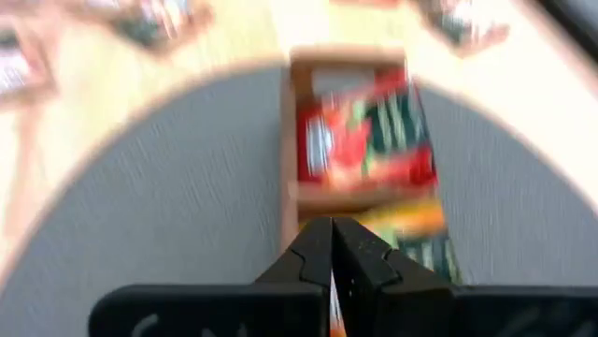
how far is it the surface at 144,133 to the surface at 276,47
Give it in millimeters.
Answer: 135 millimeters
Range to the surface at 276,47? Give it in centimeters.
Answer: 26.9 centimeters
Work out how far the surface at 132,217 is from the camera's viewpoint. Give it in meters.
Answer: 0.182 meters
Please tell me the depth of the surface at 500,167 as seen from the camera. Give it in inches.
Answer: 8.8 inches
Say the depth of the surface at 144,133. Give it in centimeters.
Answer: 21.2 centimeters
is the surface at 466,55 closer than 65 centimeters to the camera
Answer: yep
